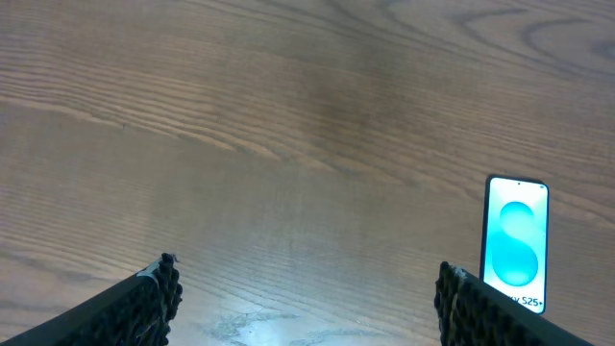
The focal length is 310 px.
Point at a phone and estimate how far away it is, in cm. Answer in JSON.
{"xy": [515, 212], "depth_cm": 38.2}
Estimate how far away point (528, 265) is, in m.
0.370
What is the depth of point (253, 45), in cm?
43.2
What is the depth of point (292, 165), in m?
0.401
